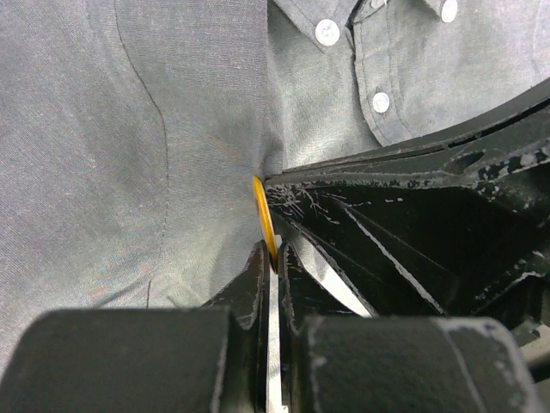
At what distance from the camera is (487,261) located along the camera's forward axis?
0.08 metres

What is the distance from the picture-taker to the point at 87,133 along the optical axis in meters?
0.15

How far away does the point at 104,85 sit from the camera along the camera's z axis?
14.3 centimetres

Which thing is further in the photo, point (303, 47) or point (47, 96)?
point (303, 47)

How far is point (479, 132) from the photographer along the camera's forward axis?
84mm

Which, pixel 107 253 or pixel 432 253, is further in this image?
pixel 107 253

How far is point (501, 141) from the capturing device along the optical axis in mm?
74

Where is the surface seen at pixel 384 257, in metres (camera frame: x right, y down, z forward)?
(0.034, 0.016, 0.109)

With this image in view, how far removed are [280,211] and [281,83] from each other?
7.7 centimetres

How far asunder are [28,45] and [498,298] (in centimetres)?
18.0

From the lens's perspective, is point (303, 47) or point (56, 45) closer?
point (56, 45)

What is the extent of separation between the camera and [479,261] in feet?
0.28

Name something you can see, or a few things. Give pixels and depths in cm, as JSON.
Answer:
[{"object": "brooch", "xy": [263, 215], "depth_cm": 13.5}]

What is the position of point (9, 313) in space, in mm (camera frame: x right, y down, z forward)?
(-125, 49, 154)

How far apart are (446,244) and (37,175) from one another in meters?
0.16

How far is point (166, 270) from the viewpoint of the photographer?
170mm

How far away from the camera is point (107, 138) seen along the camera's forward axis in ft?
0.49

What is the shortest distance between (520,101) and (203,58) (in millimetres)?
116
